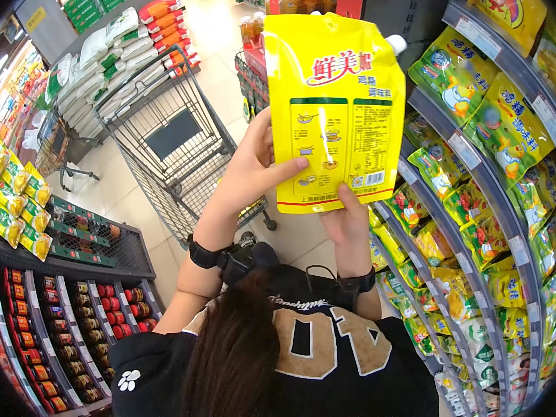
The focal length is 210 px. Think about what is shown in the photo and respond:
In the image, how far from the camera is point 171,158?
1.03m

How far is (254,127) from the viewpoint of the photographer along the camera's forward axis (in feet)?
0.69

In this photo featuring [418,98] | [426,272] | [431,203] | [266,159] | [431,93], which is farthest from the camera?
[426,272]

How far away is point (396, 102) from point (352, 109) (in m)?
0.07

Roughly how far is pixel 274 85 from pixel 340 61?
0.07 metres

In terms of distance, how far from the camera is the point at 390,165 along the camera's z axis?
0.818 ft

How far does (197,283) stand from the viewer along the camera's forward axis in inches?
11.63

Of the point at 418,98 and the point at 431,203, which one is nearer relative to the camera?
the point at 418,98

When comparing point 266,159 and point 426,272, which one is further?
point 426,272

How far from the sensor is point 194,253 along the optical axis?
0.903ft

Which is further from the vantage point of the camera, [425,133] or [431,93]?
[425,133]

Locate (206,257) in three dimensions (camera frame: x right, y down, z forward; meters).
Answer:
(-0.097, 0.068, 0.275)

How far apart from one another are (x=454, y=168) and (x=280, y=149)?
457mm

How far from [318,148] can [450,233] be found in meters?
0.47

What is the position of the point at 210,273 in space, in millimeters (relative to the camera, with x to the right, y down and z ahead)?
(-101, 98, 301)

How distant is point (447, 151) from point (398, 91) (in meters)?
0.33

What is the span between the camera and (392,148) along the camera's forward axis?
0.776 feet

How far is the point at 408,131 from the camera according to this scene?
1.558ft

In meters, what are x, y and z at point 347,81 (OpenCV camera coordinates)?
(0.070, -0.127, 0.180)

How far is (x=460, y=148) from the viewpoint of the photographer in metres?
0.28

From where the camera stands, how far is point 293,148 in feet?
0.72

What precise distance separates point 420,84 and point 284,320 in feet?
1.51

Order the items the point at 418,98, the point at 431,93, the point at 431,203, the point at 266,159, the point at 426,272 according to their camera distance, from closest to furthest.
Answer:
the point at 266,159 < the point at 431,93 < the point at 418,98 < the point at 431,203 < the point at 426,272
